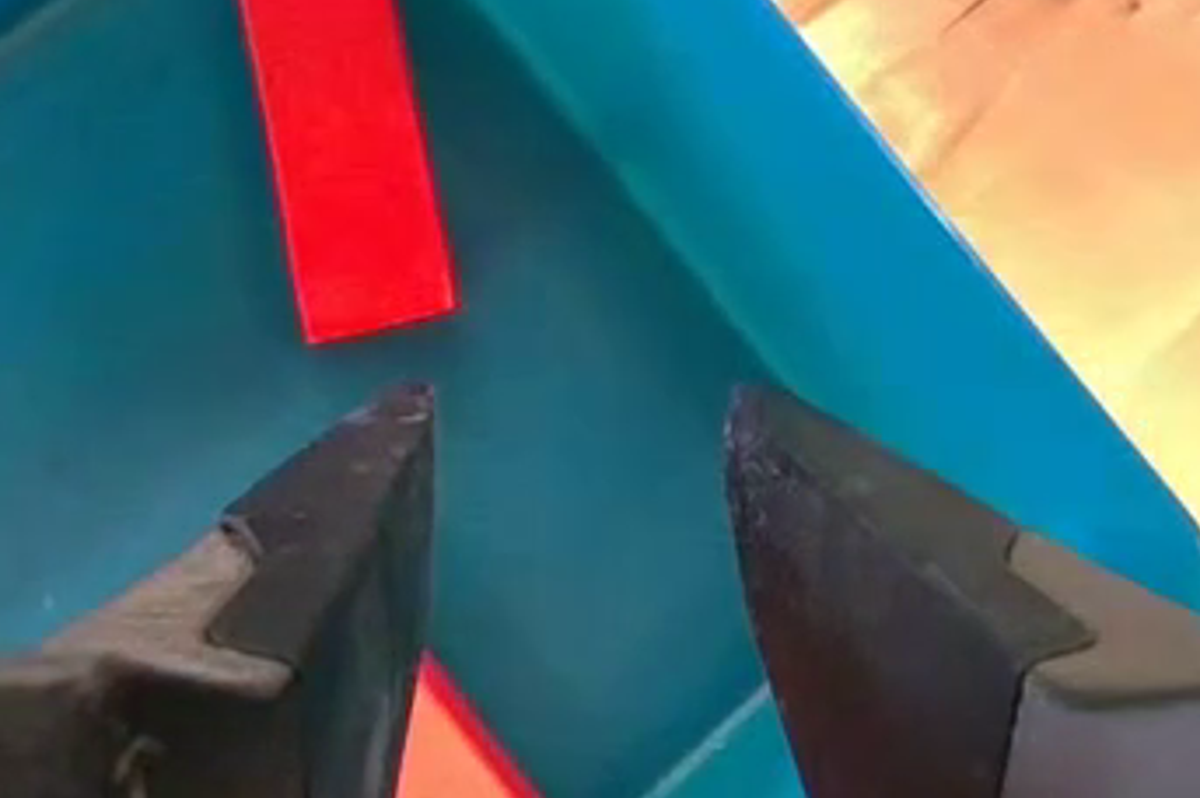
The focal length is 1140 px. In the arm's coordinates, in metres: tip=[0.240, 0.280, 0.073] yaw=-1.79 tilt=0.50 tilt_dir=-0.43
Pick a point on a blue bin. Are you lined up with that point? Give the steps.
Blue bin: pixel (774, 57)
Where the gripper would land: (504, 425)
Offset right in the image: about 0.027 m
Offset up in the image: about 0.045 m
Image right, in the arm's axes = (cos(yaw), sin(yaw)) = (cos(-1.79), sin(-1.79)) = (-0.217, -0.976)
Image up, in the arm's axes = (-sin(yaw), cos(yaw)) = (0.976, -0.217)
Move = offset right * image right + offset up * image up = 0.027 * (-0.217, -0.976) + 0.045 * (0.976, -0.217) = (0.038, -0.036) m
Goal = tip + move = (0.240, 0.280) + (0.038, -0.036) = (0.278, 0.244) m
Length of the move = sqrt(0.038^2 + (-0.036)^2) = 0.052 m
Lined up (within 0.02 m)? 0.052 >= 0.02, so no
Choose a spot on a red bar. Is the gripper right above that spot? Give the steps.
Red bar: pixel (334, 99)
Where the gripper would land: (504, 425)
Offset right in the image: about -0.029 m
Offset up in the image: about 0.051 m
Image right, in the arm's axes = (cos(yaw), sin(yaw)) = (cos(-1.79), sin(-1.79)) = (-0.217, -0.976)
Image up, in the arm's axes = (-sin(yaw), cos(yaw)) = (0.976, -0.217)
Move = offset right * image right + offset up * image up = -0.029 * (-0.217, -0.976) + 0.051 * (0.976, -0.217) = (0.056, 0.017) m
Goal = tip + move = (0.240, 0.280) + (0.056, 0.017) = (0.296, 0.297) m
Length of the move = sqrt(0.056^2 + 0.017^2) = 0.059 m
Lined up (within 0.02 m)? 0.059 >= 0.02, so no
